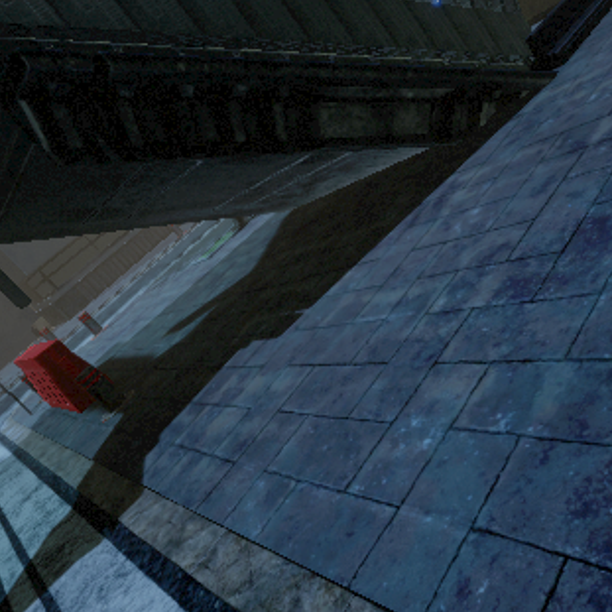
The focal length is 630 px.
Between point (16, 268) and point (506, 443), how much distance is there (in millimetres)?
22536

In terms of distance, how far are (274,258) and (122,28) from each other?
3981mm

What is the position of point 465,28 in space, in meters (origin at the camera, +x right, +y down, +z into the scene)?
(1.68, -2.92, 6.27)

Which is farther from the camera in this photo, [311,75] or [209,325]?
[209,325]

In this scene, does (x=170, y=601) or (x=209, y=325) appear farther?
(x=209, y=325)

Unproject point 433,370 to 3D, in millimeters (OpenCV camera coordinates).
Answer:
(679, 329, 3273)

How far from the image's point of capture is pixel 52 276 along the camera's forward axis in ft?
74.6

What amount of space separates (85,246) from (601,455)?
23.1m

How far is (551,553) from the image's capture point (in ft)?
6.40

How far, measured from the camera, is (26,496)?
717 centimetres

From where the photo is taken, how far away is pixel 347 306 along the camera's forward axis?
16.2ft

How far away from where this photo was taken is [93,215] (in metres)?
7.50

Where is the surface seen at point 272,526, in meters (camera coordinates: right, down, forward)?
(-0.15, 1.06, 3.20)

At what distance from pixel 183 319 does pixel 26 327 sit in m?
19.0

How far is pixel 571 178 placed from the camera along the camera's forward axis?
13.0 ft

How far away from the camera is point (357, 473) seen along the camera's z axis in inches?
120

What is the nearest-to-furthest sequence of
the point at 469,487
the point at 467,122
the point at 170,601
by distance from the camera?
the point at 469,487 < the point at 170,601 < the point at 467,122

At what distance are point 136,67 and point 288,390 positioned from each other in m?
2.34

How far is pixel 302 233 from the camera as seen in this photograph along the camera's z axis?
8.28 metres

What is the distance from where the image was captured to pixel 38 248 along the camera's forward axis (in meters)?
22.2

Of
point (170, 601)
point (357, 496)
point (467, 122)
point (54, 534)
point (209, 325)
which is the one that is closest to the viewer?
point (357, 496)

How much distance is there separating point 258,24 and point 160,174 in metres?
1.75

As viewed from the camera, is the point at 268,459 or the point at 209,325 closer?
the point at 268,459
